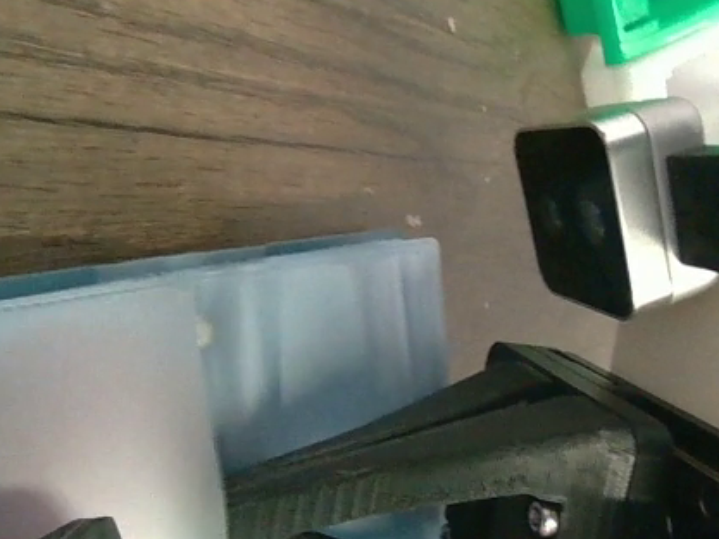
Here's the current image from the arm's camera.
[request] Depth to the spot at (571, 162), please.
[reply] It's about 14 cm away.
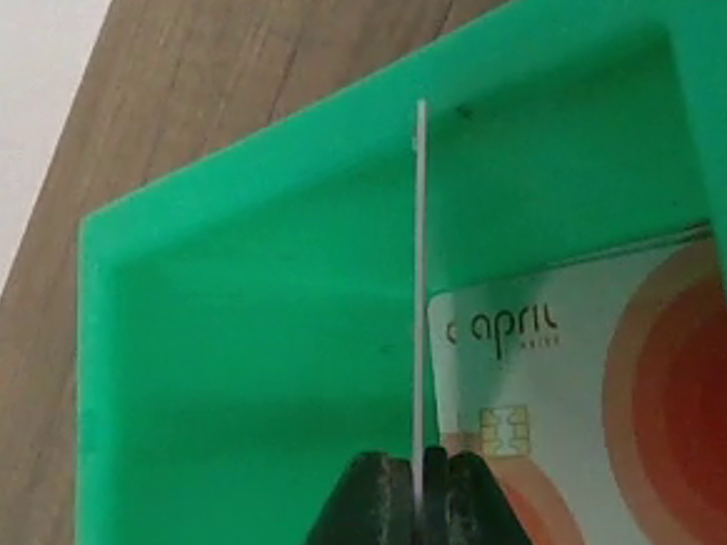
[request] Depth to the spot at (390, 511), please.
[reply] It's about 8 cm away.
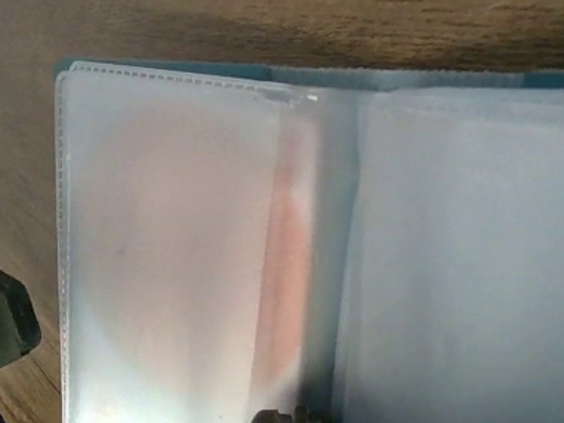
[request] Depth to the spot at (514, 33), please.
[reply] It's about 7 cm away.
